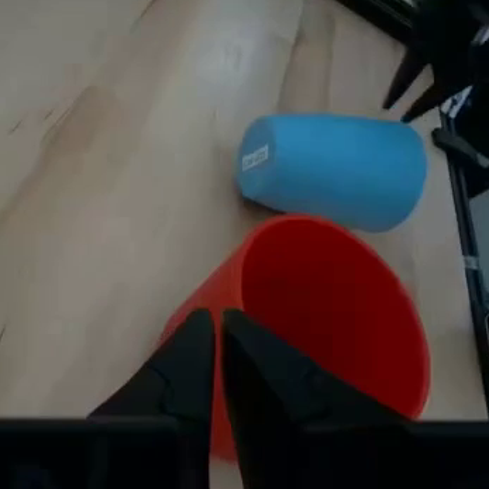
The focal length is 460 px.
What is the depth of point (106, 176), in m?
0.275
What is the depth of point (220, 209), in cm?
30.2
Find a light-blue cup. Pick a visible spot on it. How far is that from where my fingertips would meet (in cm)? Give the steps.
Where the fingertips would meet: pixel (220, 333), depth ≈ 11.0 cm
Light-blue cup: pixel (336, 166), depth ≈ 28.1 cm
Forward = object depth − fingertip depth = 28.1 − 11.0 = 17.1 cm
Right of the fingertips ≈ 8.7 cm
Down from the fingertips ≈ -7.3 cm
Distance = √(forward² + right² + down²) = √(17.1² + 8.7² + (-7.3)²) = 20.5 cm
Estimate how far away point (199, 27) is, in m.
0.404
